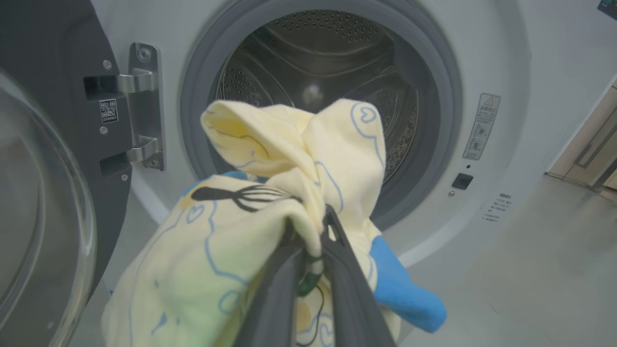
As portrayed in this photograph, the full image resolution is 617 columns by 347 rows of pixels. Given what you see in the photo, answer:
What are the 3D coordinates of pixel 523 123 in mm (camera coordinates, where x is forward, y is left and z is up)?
(233, -220, 44)

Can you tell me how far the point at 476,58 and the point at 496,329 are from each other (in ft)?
2.218

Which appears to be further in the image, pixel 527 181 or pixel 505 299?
pixel 505 299

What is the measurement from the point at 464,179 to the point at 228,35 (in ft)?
0.951

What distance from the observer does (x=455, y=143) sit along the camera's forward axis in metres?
0.259

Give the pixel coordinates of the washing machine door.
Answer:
(43, 206)

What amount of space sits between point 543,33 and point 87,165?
39.8 centimetres

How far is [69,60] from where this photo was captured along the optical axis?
0.476 ft

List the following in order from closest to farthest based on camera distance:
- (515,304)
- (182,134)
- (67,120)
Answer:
(67,120) → (182,134) → (515,304)

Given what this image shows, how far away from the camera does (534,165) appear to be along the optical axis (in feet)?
0.823

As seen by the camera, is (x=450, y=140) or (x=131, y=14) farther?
(x=450, y=140)

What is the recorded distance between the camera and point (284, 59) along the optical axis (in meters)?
0.443

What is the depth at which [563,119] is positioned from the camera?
22.9cm

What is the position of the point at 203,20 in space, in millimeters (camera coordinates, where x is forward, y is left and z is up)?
(185, 83, 117)

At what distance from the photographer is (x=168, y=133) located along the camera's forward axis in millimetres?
240

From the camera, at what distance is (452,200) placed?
11.36 inches

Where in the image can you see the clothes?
[269,192]

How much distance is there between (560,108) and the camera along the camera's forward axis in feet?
0.735

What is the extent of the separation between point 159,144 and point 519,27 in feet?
1.161
